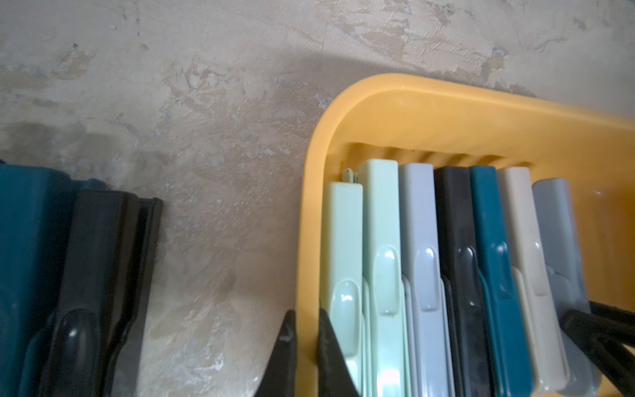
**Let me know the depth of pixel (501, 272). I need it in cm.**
14.2

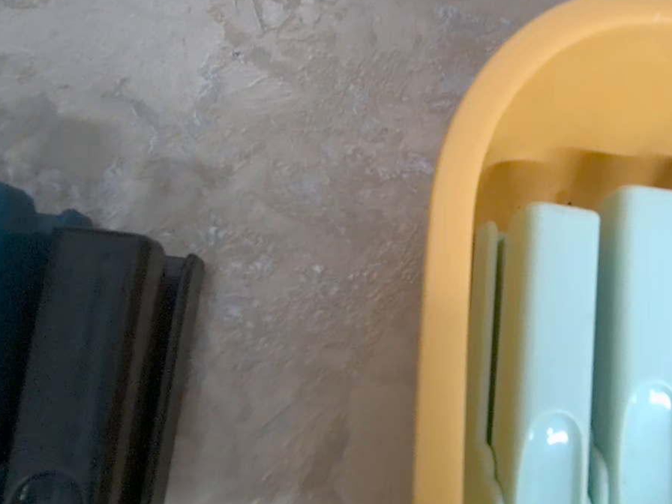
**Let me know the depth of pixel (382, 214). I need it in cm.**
15.7

